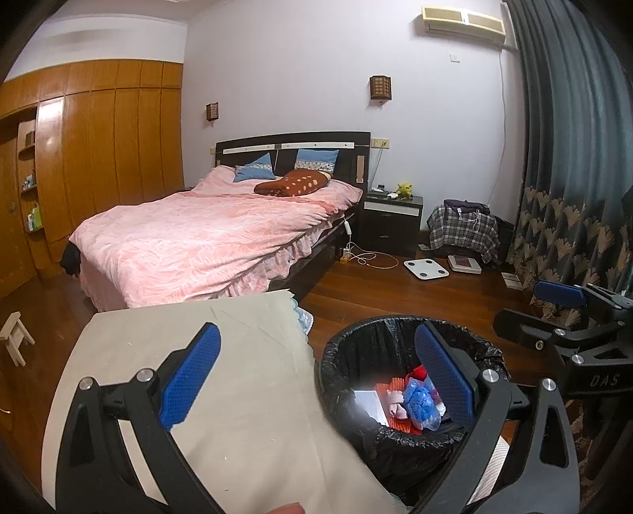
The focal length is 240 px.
Looking through the camera, the point at (320, 85) is about 2.02 meters away.
The depth of the point at (198, 171) exceeds that of the point at (242, 135) by 0.50 meters.
Looking through the camera, the point at (209, 182) is about 2.39 meters away.
Looking at the point at (378, 97) and the point at (144, 174), what sits nearer the lens is the point at (378, 97).
